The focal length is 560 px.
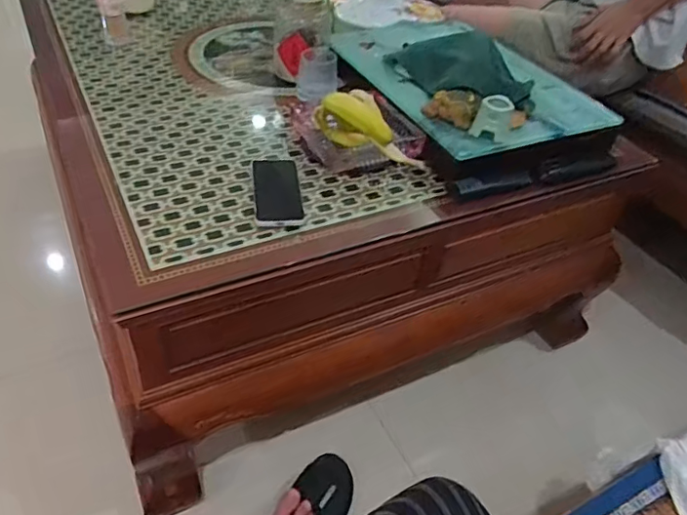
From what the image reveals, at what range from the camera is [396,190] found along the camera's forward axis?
2.950 feet

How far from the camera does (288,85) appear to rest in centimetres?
111.3

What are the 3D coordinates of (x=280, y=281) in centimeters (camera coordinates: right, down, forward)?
(-9.5, 3.6, 83.1)

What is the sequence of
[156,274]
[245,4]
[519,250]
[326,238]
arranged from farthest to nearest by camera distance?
[245,4] → [519,250] → [326,238] → [156,274]

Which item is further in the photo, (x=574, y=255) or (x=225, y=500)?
(x=574, y=255)

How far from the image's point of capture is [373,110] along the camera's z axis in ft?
2.877

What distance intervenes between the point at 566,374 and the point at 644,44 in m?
0.743

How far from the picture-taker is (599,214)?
1077 mm

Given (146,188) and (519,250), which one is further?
(519,250)

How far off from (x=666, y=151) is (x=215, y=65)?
105.4 cm

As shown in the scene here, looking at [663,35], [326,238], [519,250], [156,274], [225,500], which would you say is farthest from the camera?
[663,35]

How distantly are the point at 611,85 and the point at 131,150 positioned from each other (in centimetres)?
109.2

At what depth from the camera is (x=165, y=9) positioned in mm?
1320

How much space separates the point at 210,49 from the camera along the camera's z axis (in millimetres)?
1193

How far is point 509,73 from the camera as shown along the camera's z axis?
1.031 m

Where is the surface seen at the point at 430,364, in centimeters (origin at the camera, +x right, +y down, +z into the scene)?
(18.4, 22.6, 118.3)

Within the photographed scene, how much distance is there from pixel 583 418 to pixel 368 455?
503 millimetres

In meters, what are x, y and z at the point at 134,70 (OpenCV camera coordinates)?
(-0.418, -0.373, 1.094)

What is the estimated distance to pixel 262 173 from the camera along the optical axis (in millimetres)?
858

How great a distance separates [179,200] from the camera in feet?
2.711

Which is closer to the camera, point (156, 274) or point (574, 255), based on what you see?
point (156, 274)

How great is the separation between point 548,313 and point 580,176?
0.413m

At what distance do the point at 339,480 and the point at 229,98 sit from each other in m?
0.746
